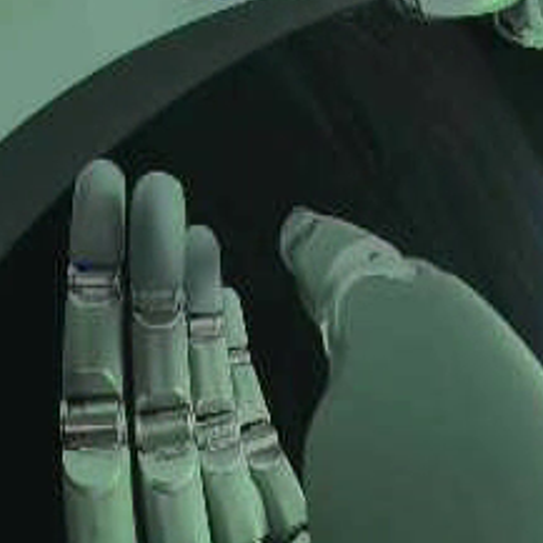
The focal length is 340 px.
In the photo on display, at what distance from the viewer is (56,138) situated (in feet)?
0.71

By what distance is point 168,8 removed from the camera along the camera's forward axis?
218 mm

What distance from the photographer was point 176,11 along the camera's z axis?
0.23 m

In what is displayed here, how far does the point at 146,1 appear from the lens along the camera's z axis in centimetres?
19.3
